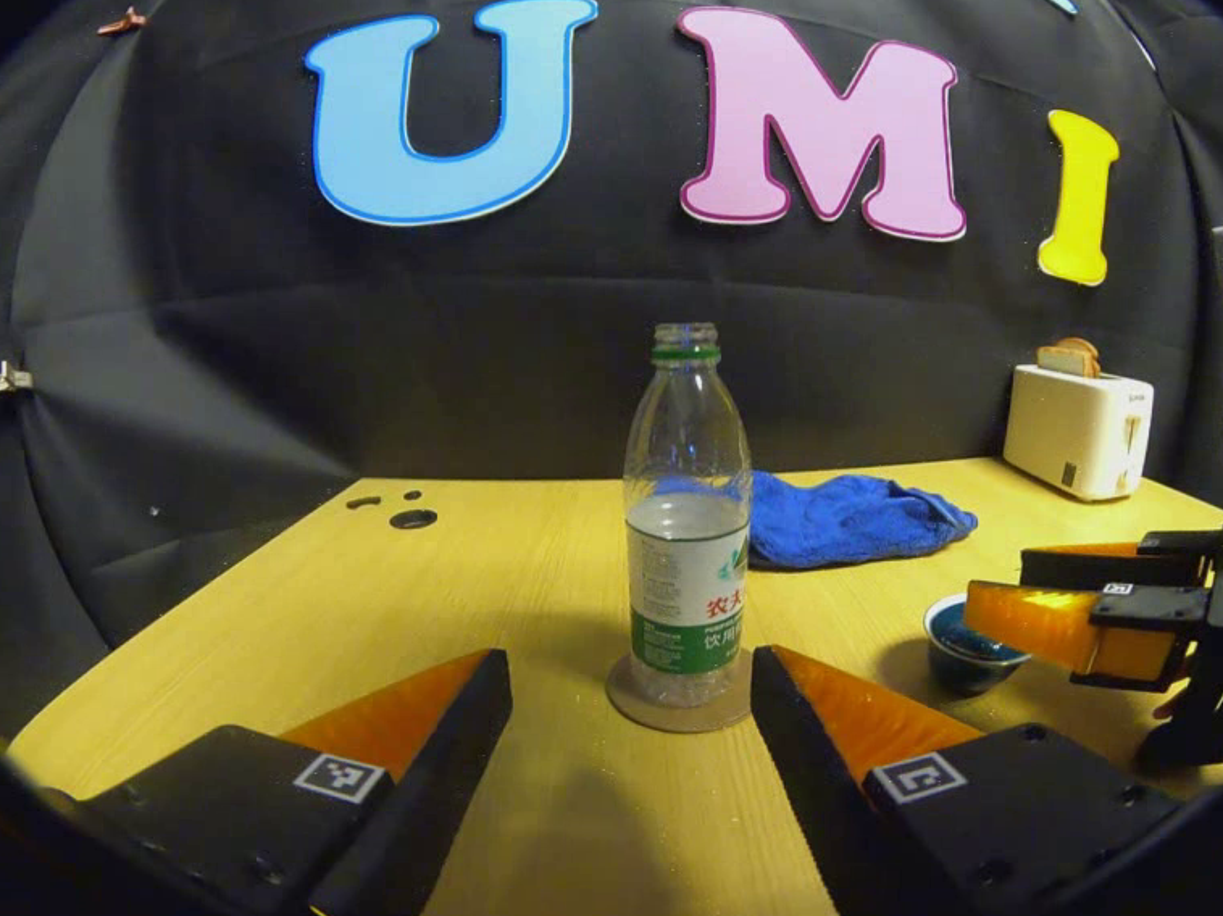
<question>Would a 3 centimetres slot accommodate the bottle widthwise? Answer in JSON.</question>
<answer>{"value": false}</answer>
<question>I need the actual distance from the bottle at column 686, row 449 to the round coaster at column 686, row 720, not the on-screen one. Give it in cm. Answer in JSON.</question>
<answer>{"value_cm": 16.7}</answer>
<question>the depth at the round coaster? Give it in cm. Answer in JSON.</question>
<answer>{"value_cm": 23.2}</answer>
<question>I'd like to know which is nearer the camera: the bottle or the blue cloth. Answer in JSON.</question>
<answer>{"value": "bottle"}</answer>
